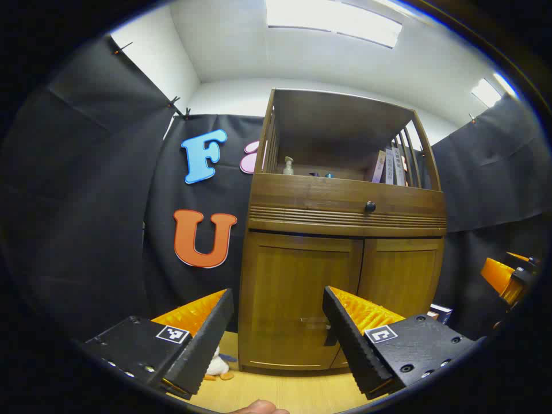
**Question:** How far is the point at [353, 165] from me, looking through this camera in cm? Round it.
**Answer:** Approx. 86 cm

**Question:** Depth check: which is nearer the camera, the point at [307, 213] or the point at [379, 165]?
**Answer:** The point at [307, 213]

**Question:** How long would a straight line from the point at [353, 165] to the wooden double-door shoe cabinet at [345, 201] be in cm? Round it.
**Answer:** Approx. 57 cm

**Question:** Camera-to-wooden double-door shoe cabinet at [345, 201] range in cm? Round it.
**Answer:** Approx. 39 cm

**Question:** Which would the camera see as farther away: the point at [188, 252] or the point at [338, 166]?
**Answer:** The point at [338, 166]

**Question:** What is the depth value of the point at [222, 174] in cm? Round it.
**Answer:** Approx. 82 cm

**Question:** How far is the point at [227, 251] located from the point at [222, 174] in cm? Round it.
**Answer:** Approx. 40 cm

